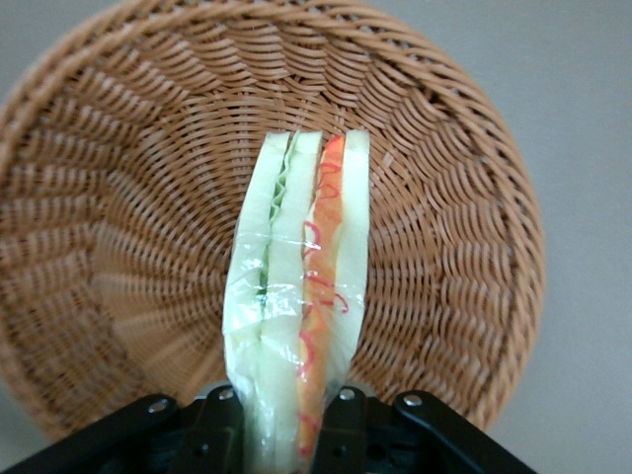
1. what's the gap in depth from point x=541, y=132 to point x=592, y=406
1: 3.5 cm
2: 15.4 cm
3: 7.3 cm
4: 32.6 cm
1: 3.5 cm
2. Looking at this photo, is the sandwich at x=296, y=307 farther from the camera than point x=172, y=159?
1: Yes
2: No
2: No
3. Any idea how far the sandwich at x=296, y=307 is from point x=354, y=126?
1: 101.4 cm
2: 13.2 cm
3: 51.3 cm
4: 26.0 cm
2: 13.2 cm
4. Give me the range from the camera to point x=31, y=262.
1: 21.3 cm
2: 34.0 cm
1: 21.3 cm
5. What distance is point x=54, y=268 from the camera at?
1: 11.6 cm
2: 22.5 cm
2: 22.5 cm
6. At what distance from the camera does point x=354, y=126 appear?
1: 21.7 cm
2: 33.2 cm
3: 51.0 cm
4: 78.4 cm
1: 21.7 cm
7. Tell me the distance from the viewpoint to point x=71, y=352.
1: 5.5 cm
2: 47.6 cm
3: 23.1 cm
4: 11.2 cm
3: 23.1 cm
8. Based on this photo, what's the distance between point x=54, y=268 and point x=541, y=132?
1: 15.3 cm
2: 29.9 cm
2: 29.9 cm
